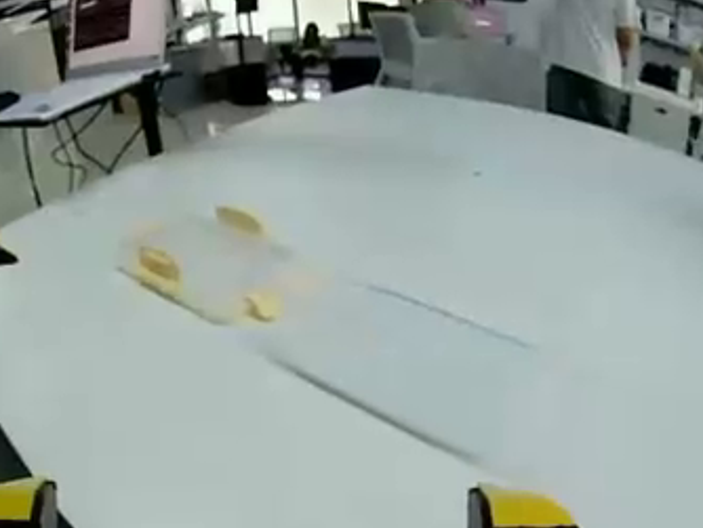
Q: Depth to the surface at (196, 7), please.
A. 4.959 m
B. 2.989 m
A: A
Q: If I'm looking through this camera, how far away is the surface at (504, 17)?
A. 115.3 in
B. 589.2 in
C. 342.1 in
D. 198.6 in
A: A
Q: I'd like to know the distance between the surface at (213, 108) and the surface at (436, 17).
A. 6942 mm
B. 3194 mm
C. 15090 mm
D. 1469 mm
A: B
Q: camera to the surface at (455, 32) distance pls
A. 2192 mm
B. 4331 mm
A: A
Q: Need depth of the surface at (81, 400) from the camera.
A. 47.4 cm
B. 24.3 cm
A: B
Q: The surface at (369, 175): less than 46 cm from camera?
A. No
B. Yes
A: A
